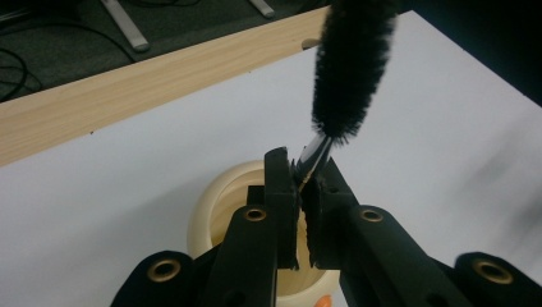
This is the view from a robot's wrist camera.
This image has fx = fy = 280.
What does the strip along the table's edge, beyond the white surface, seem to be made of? It seems to be made of light-coloured wood or a wood-look laminate.
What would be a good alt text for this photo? A black robotic gripper holds a dark bristle brush over a cream-coloured round container on a white surface.
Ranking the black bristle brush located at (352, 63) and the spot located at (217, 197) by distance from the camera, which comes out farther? spot located at (217, 197)
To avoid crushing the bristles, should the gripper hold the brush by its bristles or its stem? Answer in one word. Stem
